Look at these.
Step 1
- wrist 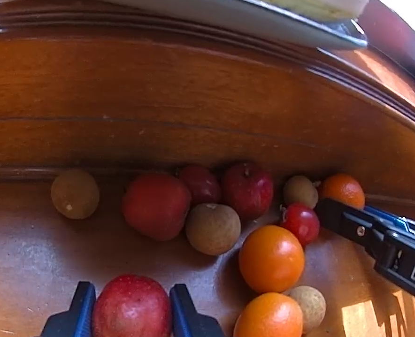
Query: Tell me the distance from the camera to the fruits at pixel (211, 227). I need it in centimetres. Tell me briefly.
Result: The fruits at pixel (211, 227) sit about 13.3 cm away.
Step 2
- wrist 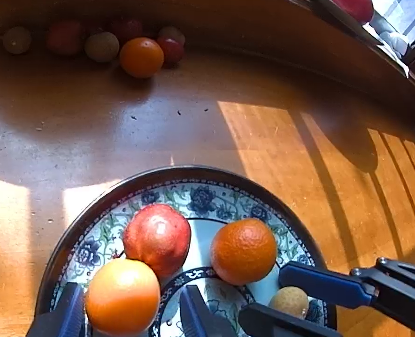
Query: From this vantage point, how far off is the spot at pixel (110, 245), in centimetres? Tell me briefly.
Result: The spot at pixel (110, 245) sits about 13.2 cm away.
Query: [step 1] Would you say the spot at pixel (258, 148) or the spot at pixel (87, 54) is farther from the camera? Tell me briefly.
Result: That's the spot at pixel (258, 148).
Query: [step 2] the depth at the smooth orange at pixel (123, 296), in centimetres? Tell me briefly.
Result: That's 9.9 cm.
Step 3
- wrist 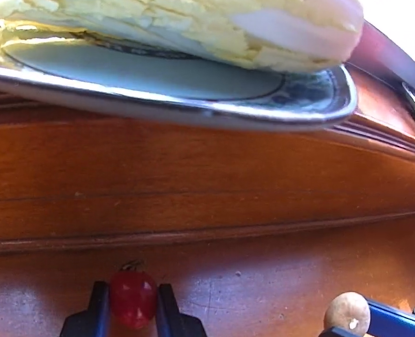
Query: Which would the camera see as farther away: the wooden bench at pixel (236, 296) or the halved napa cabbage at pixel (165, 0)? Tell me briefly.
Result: Farther: the wooden bench
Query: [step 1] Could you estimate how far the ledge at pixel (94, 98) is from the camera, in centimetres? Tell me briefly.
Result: Looks like 11.4 cm.
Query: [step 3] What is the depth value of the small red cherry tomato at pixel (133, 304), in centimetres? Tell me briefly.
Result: About 10.0 cm.
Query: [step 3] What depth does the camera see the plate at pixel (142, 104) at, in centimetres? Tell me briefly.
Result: Roughly 4.5 cm from the viewpoint.
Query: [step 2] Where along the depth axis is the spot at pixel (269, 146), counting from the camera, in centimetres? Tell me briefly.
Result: 24.5 cm from the camera.
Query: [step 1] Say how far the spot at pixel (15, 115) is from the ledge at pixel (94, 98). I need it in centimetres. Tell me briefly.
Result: Close to 3.8 cm.
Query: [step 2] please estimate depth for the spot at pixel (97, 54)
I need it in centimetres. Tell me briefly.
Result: Looks like 20.2 cm.
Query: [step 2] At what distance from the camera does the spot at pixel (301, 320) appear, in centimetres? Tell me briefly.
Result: About 11.2 cm.
